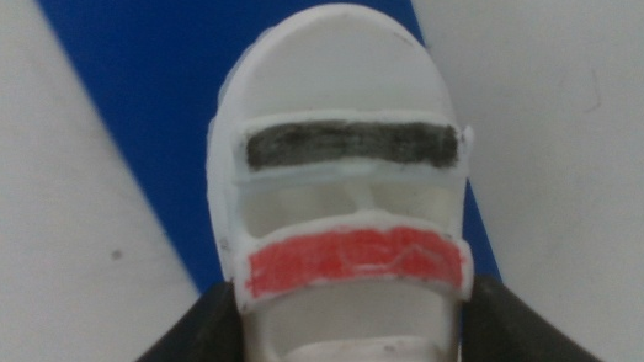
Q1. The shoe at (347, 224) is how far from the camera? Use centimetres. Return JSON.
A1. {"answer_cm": 10}

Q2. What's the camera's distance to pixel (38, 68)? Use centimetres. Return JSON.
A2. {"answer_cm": 15}

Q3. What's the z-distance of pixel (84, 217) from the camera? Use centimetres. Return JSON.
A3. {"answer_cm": 16}

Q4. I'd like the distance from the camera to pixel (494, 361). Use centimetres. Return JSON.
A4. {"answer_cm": 10}

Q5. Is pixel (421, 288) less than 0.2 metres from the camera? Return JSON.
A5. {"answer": true}

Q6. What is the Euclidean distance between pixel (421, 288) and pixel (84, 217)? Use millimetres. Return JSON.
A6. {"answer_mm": 104}

